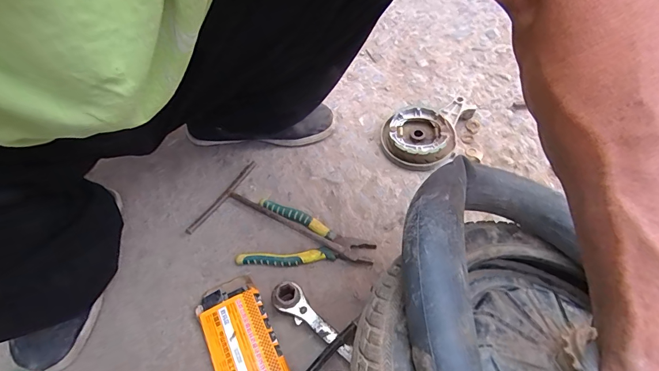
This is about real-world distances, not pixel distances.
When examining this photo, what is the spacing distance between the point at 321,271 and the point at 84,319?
1.009 feet

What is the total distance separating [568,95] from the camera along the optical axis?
0.644 feet

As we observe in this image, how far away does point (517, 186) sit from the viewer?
35.9 centimetres

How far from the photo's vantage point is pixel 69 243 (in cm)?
39.6

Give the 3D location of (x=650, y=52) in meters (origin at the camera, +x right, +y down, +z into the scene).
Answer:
(0.154, -0.064, 0.174)

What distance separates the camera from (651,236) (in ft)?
0.57

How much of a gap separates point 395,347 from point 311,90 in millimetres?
308

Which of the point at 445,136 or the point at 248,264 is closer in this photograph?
the point at 248,264

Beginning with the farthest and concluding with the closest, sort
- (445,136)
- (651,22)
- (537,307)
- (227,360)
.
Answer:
(445,136), (227,360), (537,307), (651,22)

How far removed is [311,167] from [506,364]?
40.7 cm

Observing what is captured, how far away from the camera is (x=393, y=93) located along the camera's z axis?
0.72 meters

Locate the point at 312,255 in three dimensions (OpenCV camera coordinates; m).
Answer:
(-0.024, 0.098, 0.509)

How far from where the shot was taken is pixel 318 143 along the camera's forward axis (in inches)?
25.22

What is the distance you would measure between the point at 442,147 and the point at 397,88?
0.660 ft

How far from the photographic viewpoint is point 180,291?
19.63 inches

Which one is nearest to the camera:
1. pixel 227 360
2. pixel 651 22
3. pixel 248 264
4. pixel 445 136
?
pixel 651 22

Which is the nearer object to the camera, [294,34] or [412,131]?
[294,34]

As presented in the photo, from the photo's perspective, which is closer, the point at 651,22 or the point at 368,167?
the point at 651,22

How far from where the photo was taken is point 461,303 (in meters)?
0.26

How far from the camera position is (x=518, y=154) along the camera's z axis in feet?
2.03

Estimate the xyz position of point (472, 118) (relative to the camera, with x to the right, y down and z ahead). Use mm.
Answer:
(262, -123, 664)

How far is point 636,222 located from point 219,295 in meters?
0.44

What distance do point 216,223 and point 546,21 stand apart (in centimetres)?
48.7
